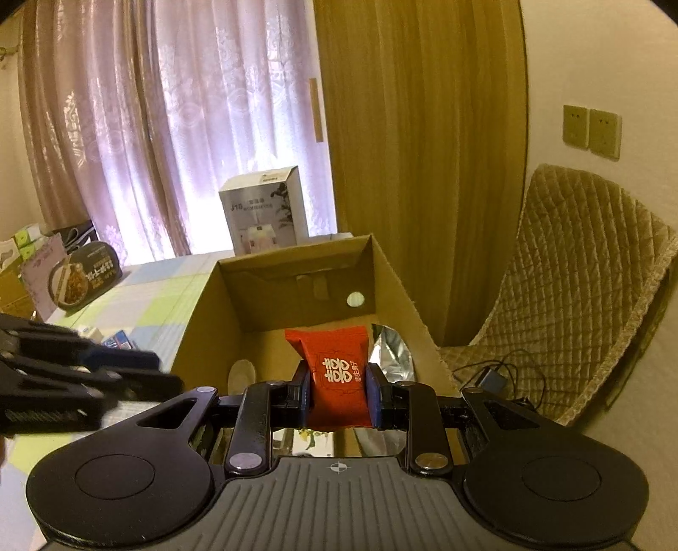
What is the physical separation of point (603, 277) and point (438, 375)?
1.449 ft

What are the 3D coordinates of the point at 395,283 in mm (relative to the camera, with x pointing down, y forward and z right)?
(-10, 321, 59)

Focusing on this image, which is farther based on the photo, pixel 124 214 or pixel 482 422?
pixel 124 214

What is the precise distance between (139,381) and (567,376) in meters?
0.674

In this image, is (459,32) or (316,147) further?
(316,147)

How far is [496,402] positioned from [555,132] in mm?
744

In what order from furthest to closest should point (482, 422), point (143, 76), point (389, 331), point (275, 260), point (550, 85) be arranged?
point (143, 76)
point (550, 85)
point (275, 260)
point (389, 331)
point (482, 422)

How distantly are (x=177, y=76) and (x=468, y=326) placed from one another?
1660 millimetres

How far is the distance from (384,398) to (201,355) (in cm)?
26.0

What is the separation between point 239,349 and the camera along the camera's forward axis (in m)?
0.435

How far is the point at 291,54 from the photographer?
1.127 meters

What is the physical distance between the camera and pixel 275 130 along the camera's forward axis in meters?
1.321

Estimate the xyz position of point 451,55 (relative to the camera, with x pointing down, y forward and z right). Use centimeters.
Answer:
(-53.0, 52.9, 25.3)

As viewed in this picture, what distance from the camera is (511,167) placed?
0.680 m

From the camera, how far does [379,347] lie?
0.317 metres

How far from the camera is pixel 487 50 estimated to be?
1.694 feet

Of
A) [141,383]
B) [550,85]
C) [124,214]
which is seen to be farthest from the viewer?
[124,214]

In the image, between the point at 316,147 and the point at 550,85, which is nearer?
the point at 550,85

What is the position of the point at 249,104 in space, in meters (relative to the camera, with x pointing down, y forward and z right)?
(-0.876, 1.252, -0.409)

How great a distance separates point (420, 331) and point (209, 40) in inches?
63.06

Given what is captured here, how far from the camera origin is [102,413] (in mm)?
103

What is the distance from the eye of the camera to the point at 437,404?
8.3 cm

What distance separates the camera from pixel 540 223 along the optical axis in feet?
1.927
